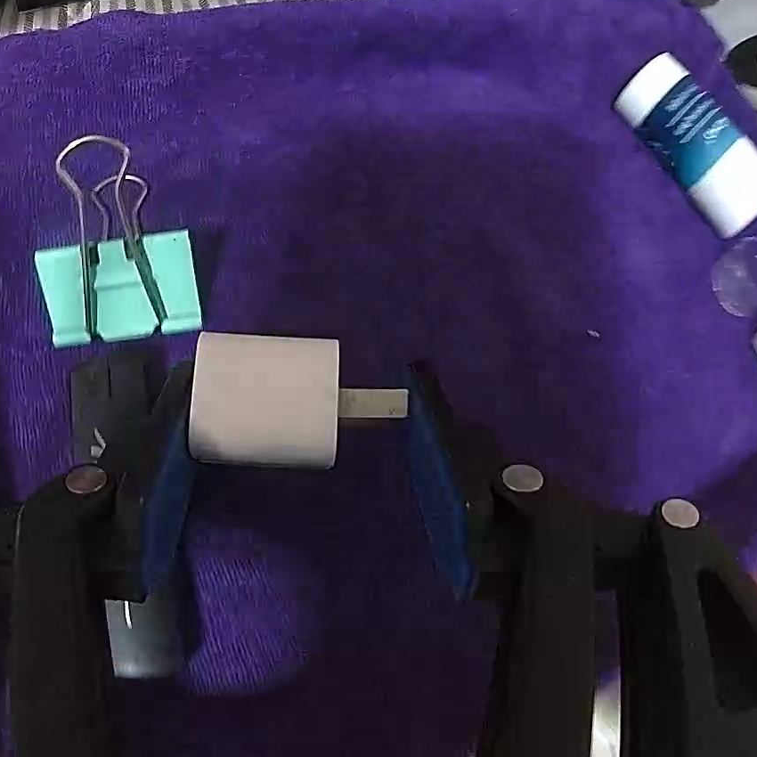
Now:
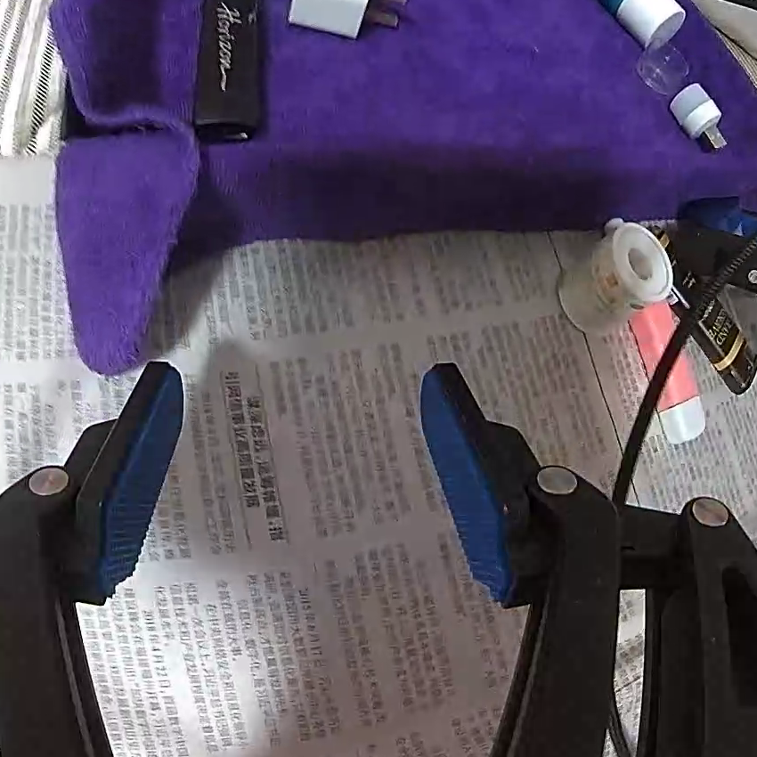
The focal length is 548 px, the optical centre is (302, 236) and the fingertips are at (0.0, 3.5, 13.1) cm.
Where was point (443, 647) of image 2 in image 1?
out of view
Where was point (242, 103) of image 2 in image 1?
[152, 643]
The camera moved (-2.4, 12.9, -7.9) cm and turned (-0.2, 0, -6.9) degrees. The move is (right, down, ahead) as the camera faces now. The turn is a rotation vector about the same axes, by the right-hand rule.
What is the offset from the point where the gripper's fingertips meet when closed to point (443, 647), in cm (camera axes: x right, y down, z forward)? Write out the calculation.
In image 1: out of view, so can't triangulate
Estimated depth ≈ 11.4 cm
Right of the camera ≈ 3.8 cm
Down from the camera ≈ 11.1 cm
Offset = (right, down, depth) − fingertips = (3.8, 11.1, 11.4) − (0.0, 3.5, 13.1) = (3.8, 7.6, -1.7) cm
Between the fingers? no
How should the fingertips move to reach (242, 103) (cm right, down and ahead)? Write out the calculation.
In image 1: (152, 643)
Lens distortion: too large to triangulate
Estimated depth ≈ 17.5 cm
Right of the camera = (x − centre x) × depth / focal length = (242 − 302) × 17.5 / 548 = -1.9 cm
Down from the camera = (y − centre y) × depth / focal length = (103 − 236) × 17.5 / 548 = -4.2 cm
Offset = (right, down, depth) − fingertips = (-1.9, -4.2, 17.5) − (0.0, 3.5, 13.1) = (-1.9, -7.7, 4.4) cm
Between the fingers? no
